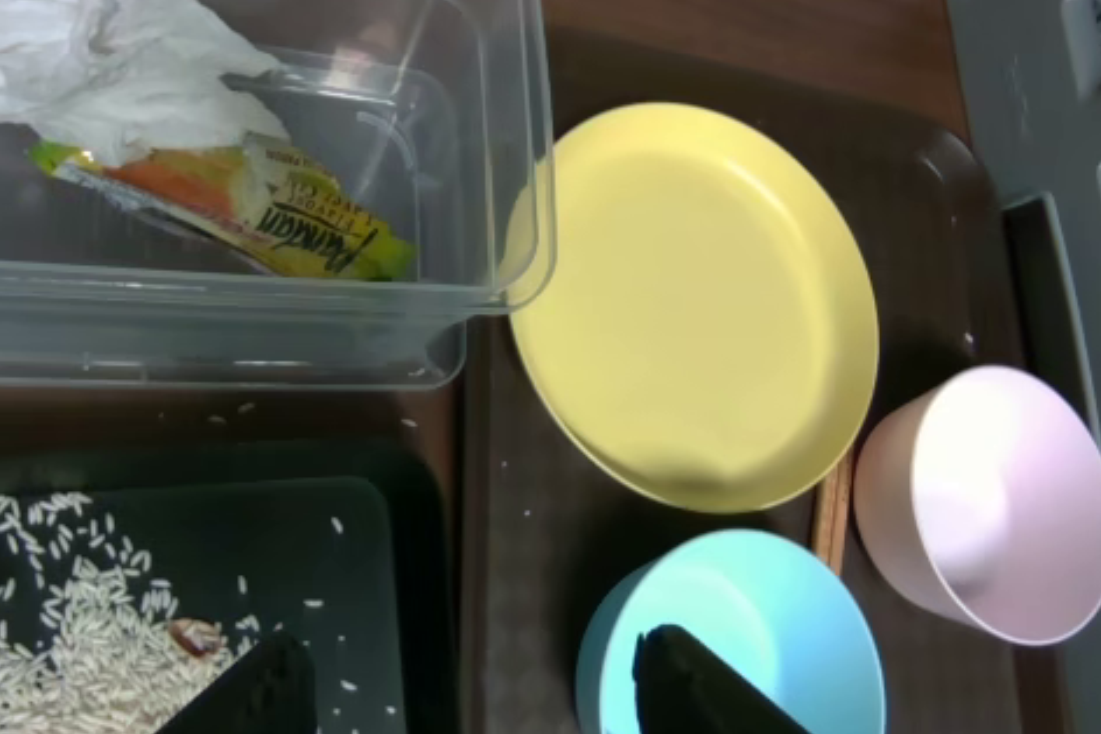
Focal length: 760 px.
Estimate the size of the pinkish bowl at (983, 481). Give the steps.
Physical size ~ 11.8 cm
Edges: (923, 397), (1064, 636)
Apparent size = sqrt((1064 - 923)**2 + (636 - 397)**2) = 277 px
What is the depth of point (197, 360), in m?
0.273
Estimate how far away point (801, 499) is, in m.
0.349
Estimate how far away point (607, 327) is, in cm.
33.2
